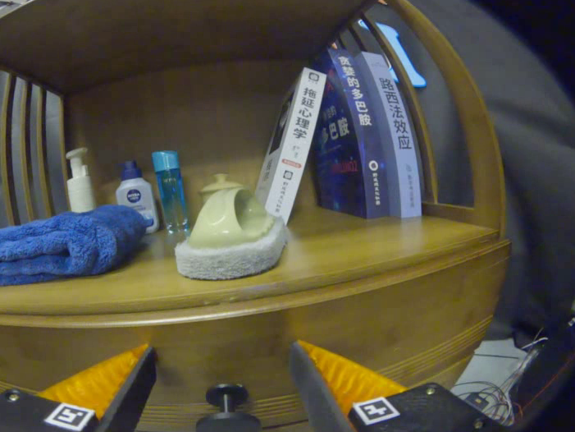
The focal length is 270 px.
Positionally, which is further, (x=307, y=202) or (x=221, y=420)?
(x=307, y=202)

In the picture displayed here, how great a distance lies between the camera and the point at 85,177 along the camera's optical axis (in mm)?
339

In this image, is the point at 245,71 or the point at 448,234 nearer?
the point at 448,234

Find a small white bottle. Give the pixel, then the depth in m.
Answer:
(136, 195), 0.369 m

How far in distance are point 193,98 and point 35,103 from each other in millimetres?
296

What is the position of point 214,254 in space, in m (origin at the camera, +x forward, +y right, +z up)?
(0.161, -0.045, -0.027)

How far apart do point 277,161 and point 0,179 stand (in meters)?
0.37

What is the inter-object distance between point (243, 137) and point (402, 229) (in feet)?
1.12

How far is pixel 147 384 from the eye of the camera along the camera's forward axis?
0.09m

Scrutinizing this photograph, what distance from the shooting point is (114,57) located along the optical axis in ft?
1.02

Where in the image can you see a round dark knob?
(227, 412)

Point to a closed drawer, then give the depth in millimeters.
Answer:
(233, 351), 132 millimeters

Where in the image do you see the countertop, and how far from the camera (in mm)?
(364, 256), 183 mm

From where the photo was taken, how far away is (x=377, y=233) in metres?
0.25

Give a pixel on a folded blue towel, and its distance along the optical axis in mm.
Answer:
(56, 244), 154 mm

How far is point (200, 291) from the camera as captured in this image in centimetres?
14.0

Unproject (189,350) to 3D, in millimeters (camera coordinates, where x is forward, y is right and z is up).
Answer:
(125, -52, -86)

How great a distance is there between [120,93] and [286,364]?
22.04 inches

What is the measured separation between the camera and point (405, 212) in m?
0.31

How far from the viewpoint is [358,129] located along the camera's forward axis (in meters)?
0.31

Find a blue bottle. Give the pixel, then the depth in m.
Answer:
[171,190], 0.368 m

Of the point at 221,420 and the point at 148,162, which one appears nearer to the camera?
the point at 221,420

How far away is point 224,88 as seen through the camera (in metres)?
0.46
